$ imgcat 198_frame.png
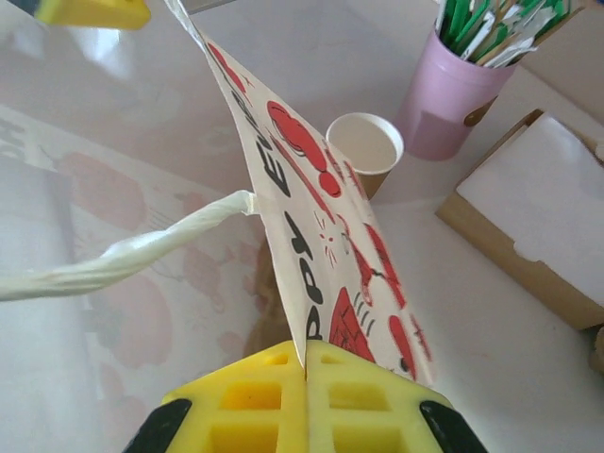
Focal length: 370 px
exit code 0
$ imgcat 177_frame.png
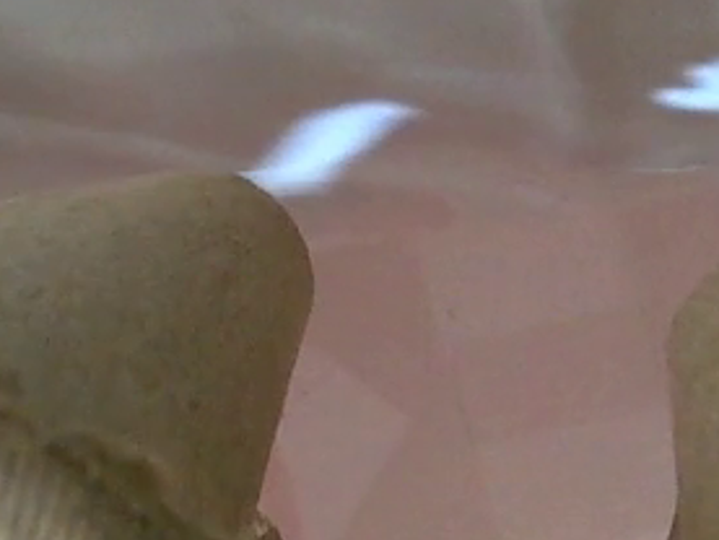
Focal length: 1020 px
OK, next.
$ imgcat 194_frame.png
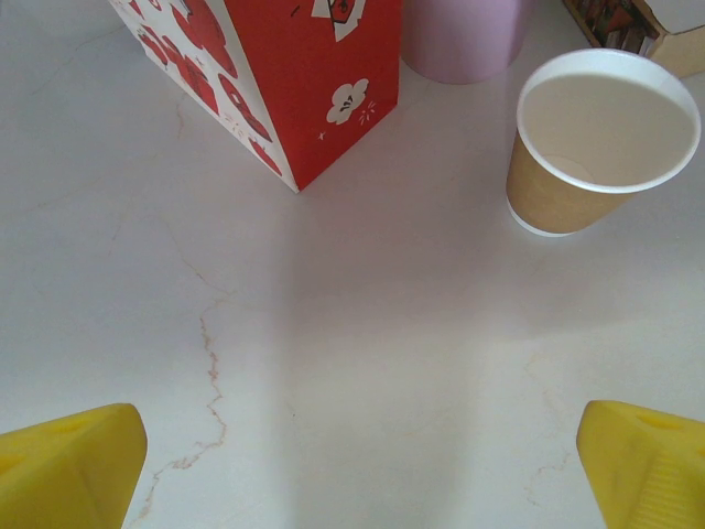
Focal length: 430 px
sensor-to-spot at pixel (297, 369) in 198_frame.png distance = 7.5 cm
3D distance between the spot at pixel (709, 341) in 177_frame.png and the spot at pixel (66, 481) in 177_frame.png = 5.0 cm
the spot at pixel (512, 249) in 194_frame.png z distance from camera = 29.6 cm
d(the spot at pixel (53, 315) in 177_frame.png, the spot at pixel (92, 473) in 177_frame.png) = 1.4 cm
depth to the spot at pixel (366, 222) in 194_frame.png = 31.4 cm
